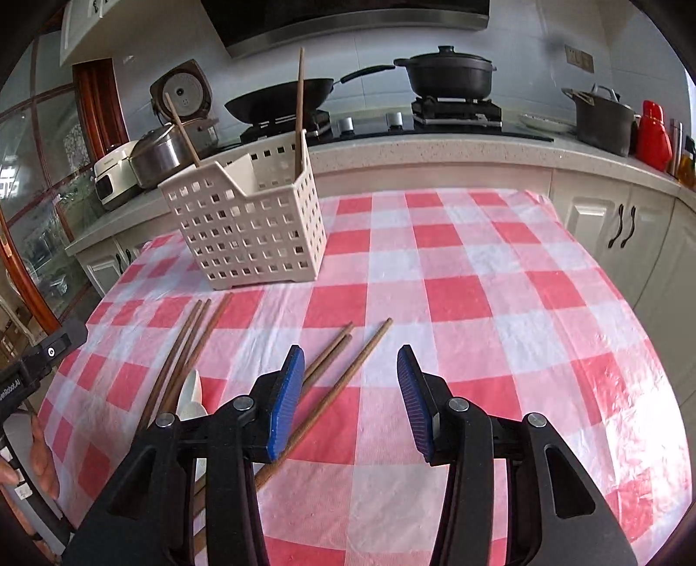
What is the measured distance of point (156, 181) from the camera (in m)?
0.65

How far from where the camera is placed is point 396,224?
359mm

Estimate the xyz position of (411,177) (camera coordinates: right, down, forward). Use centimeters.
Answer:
(10.8, -19.4, 43.5)

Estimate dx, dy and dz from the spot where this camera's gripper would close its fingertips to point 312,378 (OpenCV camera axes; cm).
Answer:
(-2.9, 3.2, 6.5)

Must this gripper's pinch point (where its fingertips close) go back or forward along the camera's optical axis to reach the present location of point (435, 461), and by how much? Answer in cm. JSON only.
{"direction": "back", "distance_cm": 6.4}

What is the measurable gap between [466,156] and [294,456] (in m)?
0.47

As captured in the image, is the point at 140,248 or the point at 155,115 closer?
the point at 140,248

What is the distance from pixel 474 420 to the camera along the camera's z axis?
0.07 meters

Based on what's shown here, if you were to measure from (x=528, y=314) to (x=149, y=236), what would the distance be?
0.79 m

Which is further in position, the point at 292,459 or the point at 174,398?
the point at 174,398

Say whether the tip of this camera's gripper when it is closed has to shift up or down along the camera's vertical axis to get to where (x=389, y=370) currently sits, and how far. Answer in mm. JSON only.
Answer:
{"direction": "down", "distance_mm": 24}

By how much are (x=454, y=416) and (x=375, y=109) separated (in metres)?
1.03

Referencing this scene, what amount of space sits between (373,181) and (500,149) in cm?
23.8

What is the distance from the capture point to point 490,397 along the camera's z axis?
156 millimetres

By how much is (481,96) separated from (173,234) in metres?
0.82

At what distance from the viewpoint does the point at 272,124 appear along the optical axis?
0.58 metres

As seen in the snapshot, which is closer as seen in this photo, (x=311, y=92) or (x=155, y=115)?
(x=311, y=92)

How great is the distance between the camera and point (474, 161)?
15.53 inches

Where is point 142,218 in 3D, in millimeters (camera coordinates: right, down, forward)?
(-510, -171, 501)

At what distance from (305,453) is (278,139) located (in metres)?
0.30

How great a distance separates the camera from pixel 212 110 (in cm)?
82.7

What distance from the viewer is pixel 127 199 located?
724mm

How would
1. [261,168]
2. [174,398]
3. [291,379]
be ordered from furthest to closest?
[261,168], [174,398], [291,379]

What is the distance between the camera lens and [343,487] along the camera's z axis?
0.13 metres

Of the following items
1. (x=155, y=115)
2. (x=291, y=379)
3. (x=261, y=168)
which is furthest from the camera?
(x=155, y=115)

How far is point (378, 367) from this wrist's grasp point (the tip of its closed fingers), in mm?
72

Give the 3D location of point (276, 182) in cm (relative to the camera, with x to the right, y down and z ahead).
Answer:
(-8.6, -12.4, 29.1)
